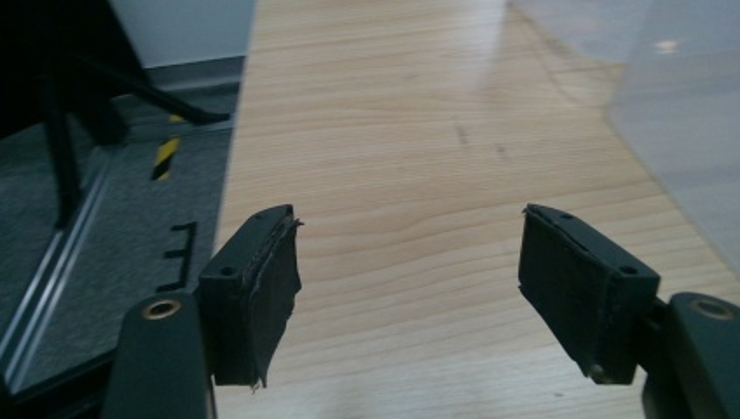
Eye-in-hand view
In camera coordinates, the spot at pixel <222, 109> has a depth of 124 centimeters.
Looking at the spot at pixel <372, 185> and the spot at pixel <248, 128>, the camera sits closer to the spot at pixel <372, 185>.
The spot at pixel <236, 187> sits 22 centimeters from the camera.
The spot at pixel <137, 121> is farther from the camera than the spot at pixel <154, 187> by 21 centimeters.
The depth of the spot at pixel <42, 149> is 119 centimeters.
